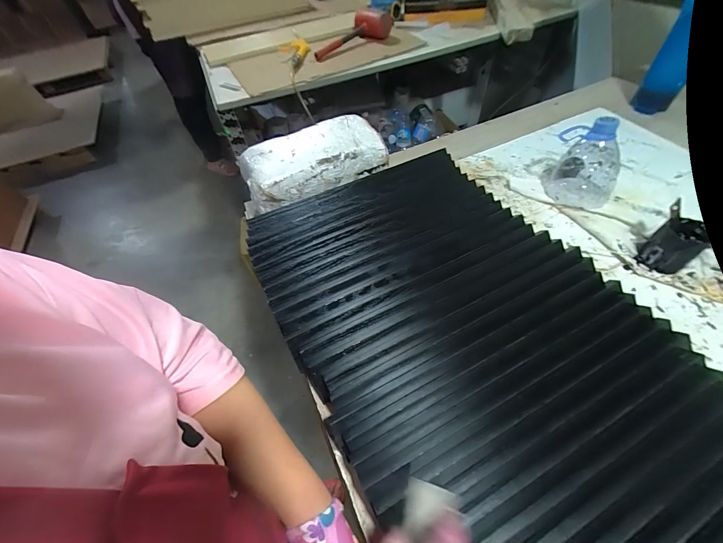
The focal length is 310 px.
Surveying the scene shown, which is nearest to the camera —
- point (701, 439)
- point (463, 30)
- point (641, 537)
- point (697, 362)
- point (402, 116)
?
point (641, 537)

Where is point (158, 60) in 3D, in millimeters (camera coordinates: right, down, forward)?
(-1311, -1364, 2023)

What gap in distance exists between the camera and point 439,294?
0.410 m

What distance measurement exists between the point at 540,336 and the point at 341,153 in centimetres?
40.3

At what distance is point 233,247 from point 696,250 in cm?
191.4

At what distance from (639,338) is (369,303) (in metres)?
0.317

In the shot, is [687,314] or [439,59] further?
[439,59]

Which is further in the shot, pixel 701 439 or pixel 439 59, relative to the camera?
pixel 439 59

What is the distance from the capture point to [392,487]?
29.3cm

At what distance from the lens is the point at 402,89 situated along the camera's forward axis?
1.633 meters

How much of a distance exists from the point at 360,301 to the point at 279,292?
113 millimetres

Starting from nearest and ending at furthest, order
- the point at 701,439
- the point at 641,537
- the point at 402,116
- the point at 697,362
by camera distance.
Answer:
the point at 641,537
the point at 701,439
the point at 697,362
the point at 402,116

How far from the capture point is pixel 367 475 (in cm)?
30.2

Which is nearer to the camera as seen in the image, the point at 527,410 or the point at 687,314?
the point at 527,410

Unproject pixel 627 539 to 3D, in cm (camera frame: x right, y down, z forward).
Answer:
(22.1, 22.3, 26.0)

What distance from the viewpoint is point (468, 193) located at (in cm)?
53.2

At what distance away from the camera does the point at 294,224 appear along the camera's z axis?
51.3 cm

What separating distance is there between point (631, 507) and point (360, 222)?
0.439m

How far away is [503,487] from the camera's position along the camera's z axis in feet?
0.939

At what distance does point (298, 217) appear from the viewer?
0.522 metres

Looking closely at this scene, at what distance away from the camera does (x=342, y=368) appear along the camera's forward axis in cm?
36.5

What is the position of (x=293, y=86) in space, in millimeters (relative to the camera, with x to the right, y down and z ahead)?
(-231, -626, 1058)

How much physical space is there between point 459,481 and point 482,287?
0.223m
